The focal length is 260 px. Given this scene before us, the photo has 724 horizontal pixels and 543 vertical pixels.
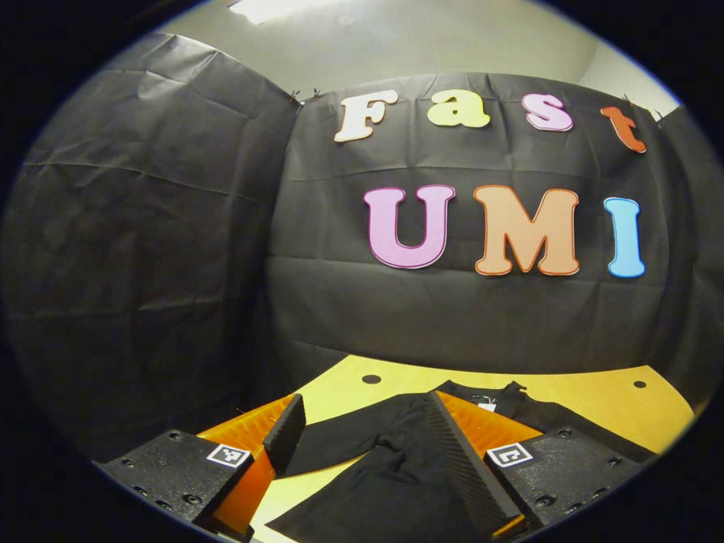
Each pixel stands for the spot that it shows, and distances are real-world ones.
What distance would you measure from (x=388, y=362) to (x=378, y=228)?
482mm

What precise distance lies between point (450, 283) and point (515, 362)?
0.356m

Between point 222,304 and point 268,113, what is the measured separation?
3.037 feet

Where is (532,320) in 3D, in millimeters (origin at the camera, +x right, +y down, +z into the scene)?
(495, 161, 591)

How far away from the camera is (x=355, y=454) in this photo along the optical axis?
1.001ft

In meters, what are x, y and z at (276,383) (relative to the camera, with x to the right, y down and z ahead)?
(-0.371, 0.547, 0.931)

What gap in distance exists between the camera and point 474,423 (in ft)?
0.295

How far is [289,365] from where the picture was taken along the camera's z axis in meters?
0.937

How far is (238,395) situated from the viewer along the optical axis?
69.3 cm

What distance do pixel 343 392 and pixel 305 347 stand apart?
0.411 m

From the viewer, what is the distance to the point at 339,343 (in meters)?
0.846

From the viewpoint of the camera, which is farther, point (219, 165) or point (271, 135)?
point (271, 135)

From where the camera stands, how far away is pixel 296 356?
3.024ft

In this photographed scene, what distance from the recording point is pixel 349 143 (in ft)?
2.885

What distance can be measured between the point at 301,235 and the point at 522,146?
880mm

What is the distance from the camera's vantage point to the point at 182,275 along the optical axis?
559 mm

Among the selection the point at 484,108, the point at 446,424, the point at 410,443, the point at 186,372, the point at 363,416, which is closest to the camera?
the point at 446,424

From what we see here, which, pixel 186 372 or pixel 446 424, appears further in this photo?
pixel 186 372

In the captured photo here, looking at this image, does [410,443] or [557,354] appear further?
[557,354]

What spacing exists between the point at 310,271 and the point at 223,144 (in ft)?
2.051

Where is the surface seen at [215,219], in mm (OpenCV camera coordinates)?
(-461, -186, 677)

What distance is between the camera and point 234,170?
0.730 meters

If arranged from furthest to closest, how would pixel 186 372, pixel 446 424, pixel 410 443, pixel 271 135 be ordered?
pixel 271 135 → pixel 186 372 → pixel 410 443 → pixel 446 424
